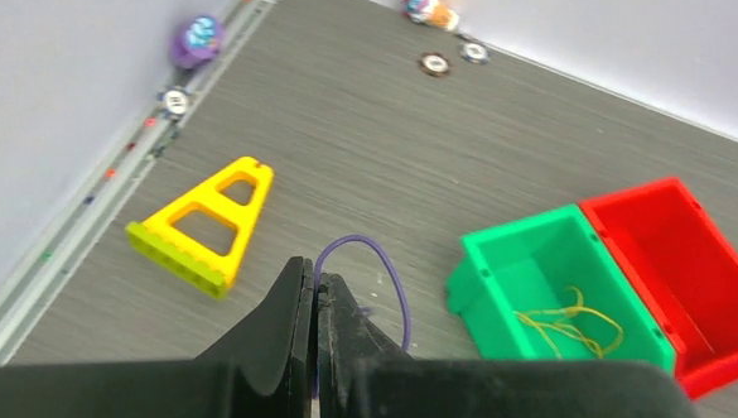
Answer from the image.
Which is more close to camera, point column 454, row 216 or point column 304, row 11?
Answer:
Point column 454, row 216.
Which is more close to camera, point column 24, row 42 or point column 471, row 119?
Answer:
Point column 24, row 42.
Which is more close to camera, point column 379, row 78 or point column 92, row 269?
Answer:
Point column 92, row 269.
Depth estimate for point column 223, row 77, please. [centimetres]
Answer:
About 59.4 centimetres.
